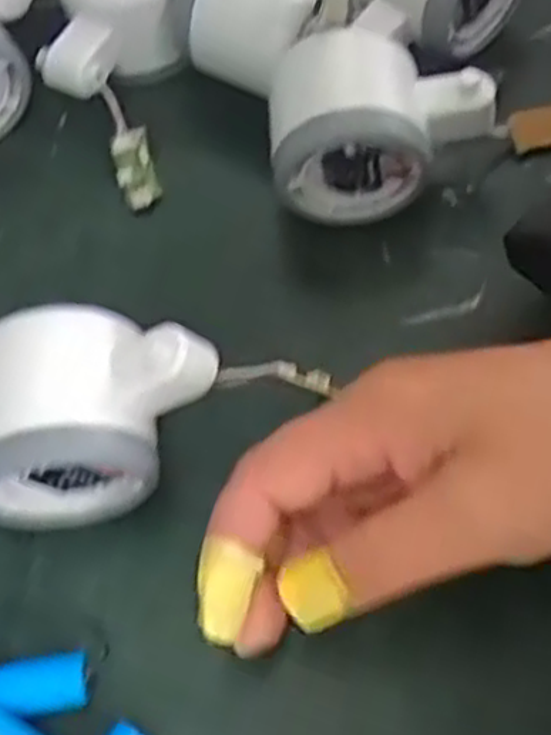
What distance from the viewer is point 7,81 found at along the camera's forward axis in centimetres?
39.1

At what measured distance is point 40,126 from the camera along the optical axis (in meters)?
0.413

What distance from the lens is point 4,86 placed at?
0.393 meters

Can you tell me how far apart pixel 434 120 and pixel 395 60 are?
0.028 metres

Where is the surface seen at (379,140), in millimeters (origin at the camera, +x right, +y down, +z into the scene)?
(37, -81, 334)

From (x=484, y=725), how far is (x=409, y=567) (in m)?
0.069

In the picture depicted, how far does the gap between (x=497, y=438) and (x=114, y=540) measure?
0.481 ft

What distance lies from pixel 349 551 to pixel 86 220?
0.193 m

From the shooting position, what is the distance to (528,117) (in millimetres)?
375

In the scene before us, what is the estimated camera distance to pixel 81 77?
38.0 centimetres

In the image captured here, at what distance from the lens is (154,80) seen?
1.335 feet

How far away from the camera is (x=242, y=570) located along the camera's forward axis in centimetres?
27.3

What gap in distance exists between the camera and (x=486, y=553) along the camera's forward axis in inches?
9.89

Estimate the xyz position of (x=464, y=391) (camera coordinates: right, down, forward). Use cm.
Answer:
(5.1, 0.6, 26.0)

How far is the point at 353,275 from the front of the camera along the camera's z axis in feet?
1.197

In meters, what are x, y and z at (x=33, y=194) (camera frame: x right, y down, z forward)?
(-0.103, -0.074, 0.407)
